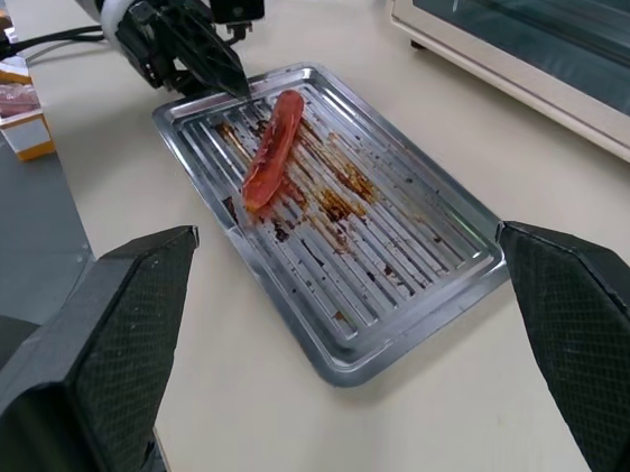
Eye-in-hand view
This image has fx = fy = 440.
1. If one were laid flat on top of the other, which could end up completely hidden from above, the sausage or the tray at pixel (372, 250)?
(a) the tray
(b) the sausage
b
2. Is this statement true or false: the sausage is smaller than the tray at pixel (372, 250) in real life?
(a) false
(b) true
b
